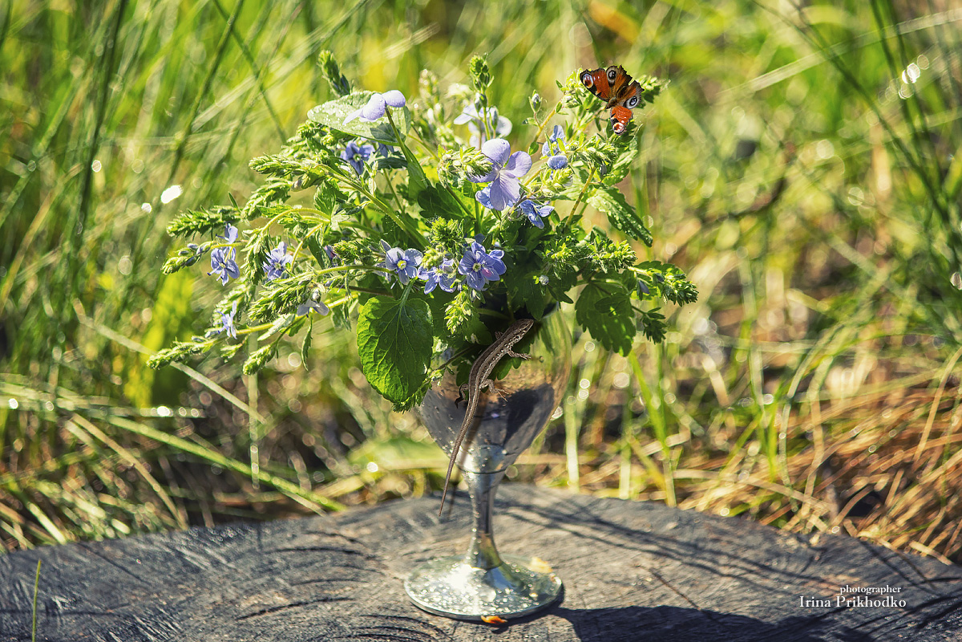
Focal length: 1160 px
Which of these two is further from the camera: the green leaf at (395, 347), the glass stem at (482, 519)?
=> glass stem
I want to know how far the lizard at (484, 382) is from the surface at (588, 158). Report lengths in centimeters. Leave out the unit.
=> 8.3
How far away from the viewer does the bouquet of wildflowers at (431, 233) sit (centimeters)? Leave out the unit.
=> 36.1
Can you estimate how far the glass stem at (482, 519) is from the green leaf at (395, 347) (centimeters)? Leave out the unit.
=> 9.5
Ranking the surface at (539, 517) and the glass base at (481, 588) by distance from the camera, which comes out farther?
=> surface at (539, 517)
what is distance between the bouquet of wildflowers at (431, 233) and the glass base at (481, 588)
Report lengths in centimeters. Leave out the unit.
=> 14.3
